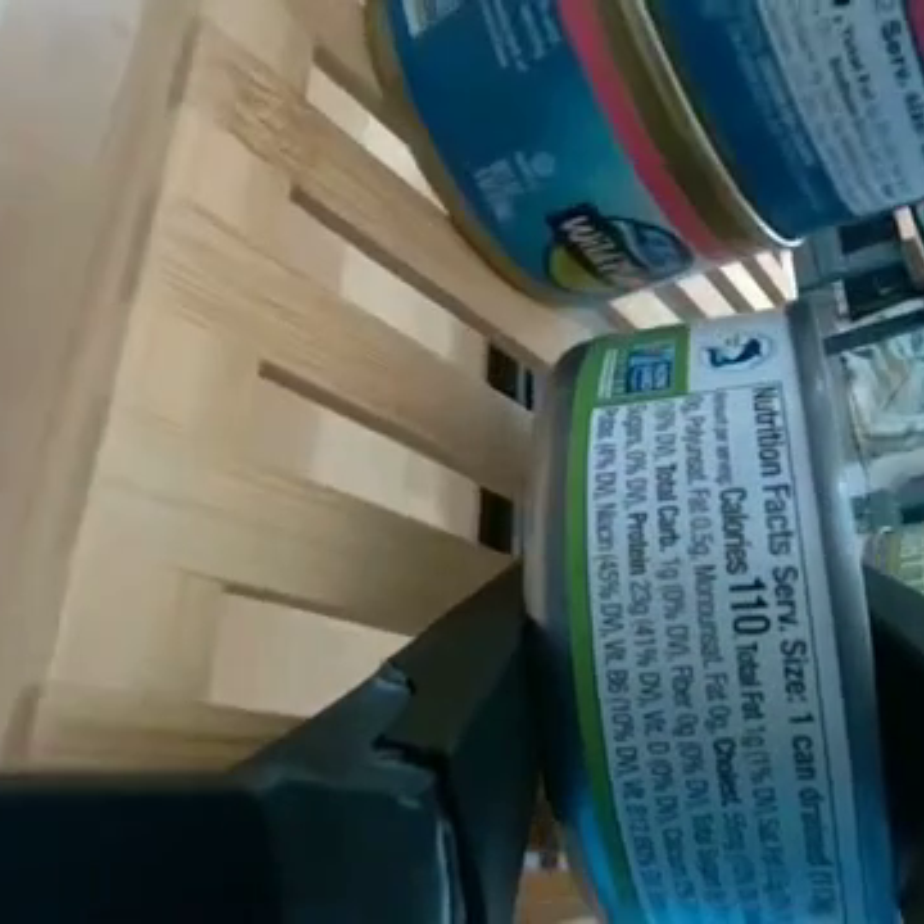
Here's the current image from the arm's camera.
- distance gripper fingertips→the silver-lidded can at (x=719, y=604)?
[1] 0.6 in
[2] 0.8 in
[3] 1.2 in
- [3] 1.2 in
